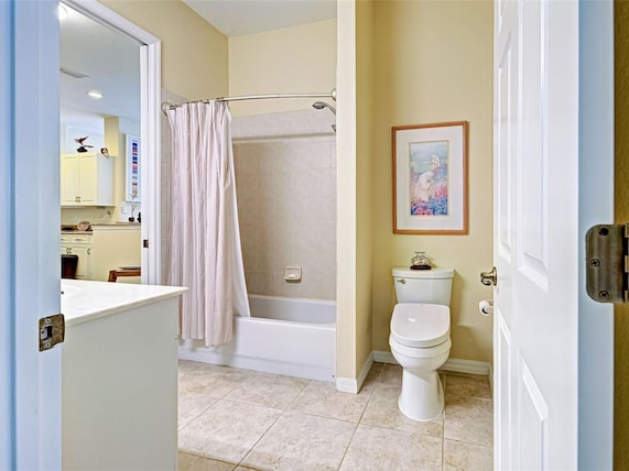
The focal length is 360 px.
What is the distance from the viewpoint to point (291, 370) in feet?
7.98

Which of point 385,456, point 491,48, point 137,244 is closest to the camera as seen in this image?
point 385,456

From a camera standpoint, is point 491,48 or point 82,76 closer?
point 491,48

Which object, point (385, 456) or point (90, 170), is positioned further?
point (90, 170)

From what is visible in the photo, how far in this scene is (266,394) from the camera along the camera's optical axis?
2.18 metres

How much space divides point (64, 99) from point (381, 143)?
433 centimetres

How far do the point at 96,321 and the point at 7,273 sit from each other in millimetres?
500

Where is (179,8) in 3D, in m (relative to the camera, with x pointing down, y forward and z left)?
(-1.70, 2.72, 1.01)

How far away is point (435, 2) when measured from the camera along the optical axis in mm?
2492

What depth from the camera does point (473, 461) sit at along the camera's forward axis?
5.05 ft

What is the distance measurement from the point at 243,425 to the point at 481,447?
115 cm

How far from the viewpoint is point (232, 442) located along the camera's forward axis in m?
1.70

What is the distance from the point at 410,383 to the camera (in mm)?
1938

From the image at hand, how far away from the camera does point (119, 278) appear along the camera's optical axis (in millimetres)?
4147

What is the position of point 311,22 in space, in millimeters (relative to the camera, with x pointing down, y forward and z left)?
(-1778, 3004, 25)

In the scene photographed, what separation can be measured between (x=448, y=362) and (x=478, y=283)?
60 centimetres

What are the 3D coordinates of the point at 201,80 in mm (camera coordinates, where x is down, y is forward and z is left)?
(-1269, 2977, 927)

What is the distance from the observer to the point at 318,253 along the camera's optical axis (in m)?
3.08

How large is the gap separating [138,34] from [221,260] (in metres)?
1.58

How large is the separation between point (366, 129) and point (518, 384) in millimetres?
1949

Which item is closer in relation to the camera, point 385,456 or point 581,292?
point 581,292

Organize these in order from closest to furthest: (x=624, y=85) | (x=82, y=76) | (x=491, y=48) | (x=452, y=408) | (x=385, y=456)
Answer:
1. (x=624, y=85)
2. (x=385, y=456)
3. (x=452, y=408)
4. (x=491, y=48)
5. (x=82, y=76)

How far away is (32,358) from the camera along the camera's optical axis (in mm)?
610
